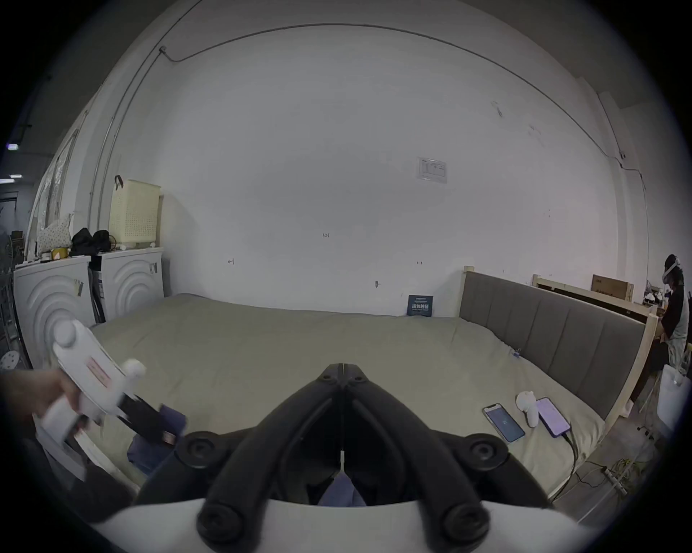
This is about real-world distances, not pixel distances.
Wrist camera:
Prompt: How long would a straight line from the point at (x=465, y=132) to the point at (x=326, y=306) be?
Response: About 166.1 cm.

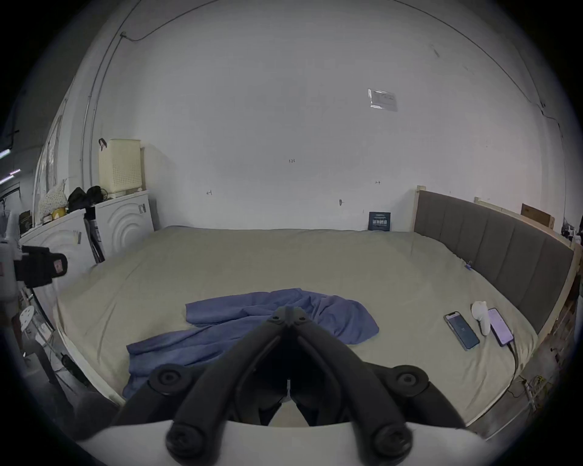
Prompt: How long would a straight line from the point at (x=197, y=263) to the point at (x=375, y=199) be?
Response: About 117.8 cm.

